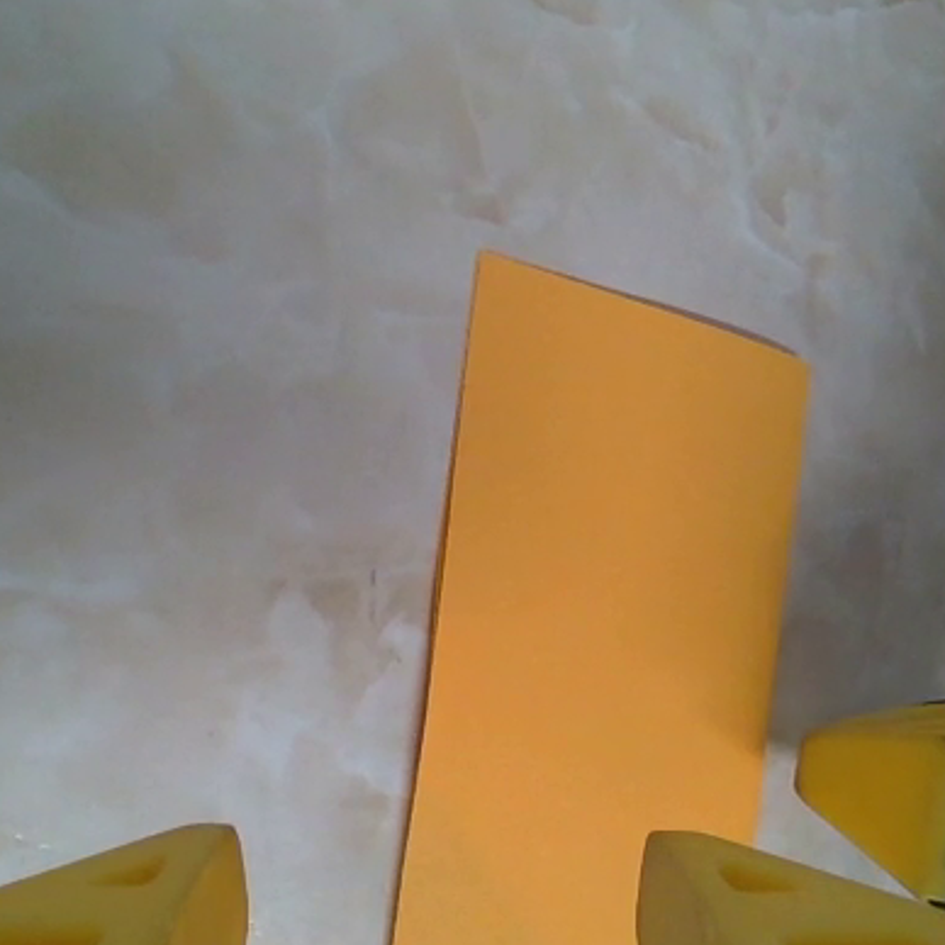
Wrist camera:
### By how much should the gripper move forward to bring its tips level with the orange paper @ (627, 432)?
Around 12cm.

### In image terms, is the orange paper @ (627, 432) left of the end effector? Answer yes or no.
No.

